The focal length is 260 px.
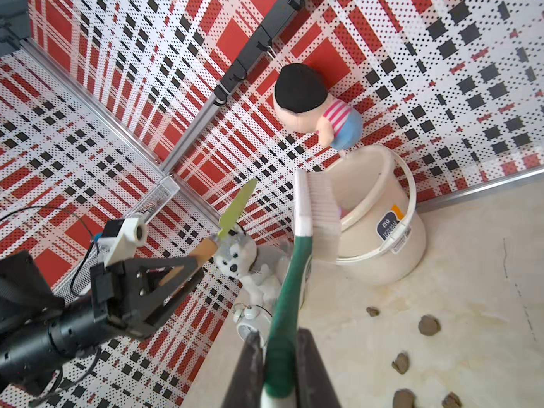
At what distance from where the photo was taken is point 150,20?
554 millimetres

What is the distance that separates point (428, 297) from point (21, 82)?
3.580ft

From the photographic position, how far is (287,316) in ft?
0.326

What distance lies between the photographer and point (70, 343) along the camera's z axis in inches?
10.95

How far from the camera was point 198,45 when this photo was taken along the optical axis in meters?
0.549

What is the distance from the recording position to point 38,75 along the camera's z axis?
2.491 feet

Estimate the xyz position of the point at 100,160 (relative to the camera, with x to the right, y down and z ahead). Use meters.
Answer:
(-0.521, -0.123, 0.802)

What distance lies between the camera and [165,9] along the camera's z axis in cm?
52.5

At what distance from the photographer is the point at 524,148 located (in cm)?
44.7

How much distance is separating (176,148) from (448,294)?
71.2 cm

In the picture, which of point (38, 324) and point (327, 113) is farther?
point (327, 113)

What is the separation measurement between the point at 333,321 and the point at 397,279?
14.9cm

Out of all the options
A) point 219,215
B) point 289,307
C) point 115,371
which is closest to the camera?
point 289,307

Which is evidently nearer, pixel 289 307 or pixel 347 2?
pixel 289 307

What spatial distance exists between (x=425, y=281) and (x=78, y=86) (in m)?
1.015

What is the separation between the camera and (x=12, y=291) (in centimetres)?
26.3

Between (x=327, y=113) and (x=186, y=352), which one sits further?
(x=186, y=352)

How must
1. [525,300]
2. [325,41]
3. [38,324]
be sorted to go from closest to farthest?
[38,324], [525,300], [325,41]

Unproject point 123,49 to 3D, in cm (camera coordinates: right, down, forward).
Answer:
(-35.9, -34.8, 63.6)

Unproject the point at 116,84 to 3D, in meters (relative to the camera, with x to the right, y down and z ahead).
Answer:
(-0.428, -0.307, 0.725)

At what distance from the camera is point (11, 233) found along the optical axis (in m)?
0.641

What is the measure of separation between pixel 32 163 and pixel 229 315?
26.78 inches

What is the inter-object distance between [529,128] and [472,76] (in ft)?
0.433
